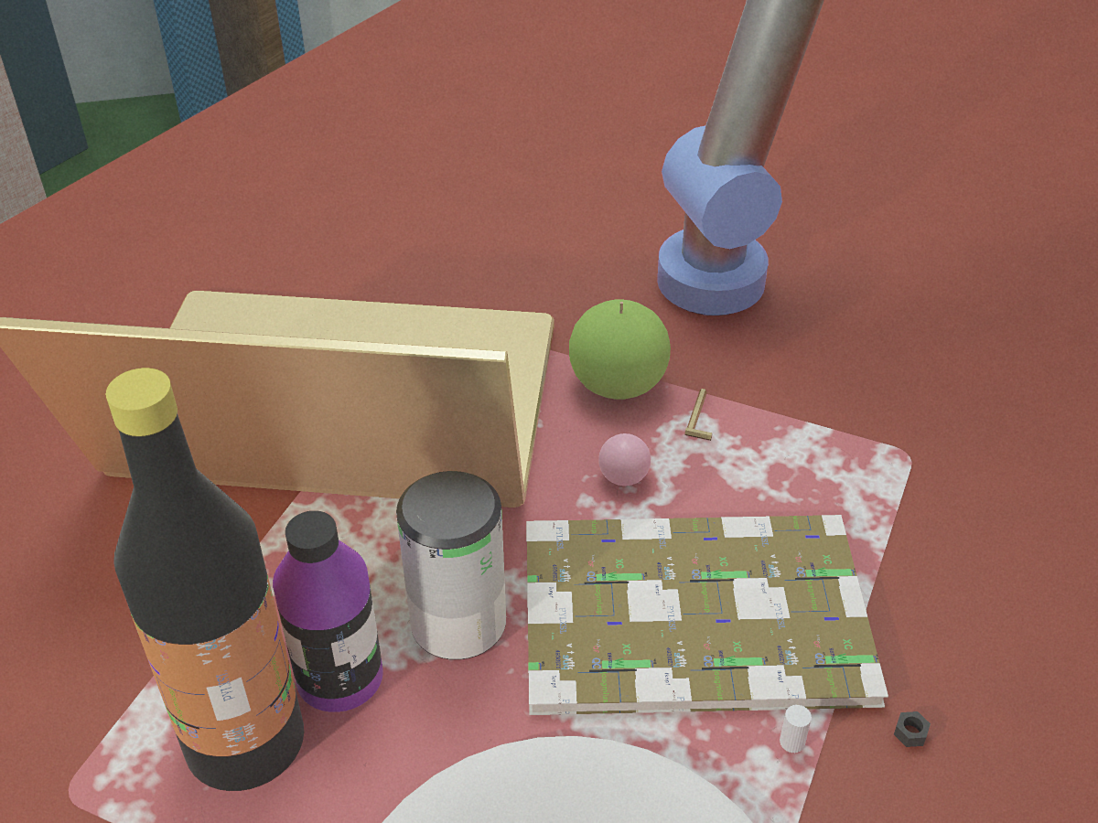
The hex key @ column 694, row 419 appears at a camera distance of 1014 mm.
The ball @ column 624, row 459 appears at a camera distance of 941 mm.
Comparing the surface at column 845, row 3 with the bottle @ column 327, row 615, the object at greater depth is the surface at column 845, row 3.
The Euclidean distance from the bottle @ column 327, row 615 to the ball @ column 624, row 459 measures 280 mm.
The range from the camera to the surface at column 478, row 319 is 1099 mm.
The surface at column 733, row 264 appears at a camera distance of 1109 mm.
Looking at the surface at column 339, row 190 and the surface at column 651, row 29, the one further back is the surface at column 651, row 29.
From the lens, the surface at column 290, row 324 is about 1095 mm away.
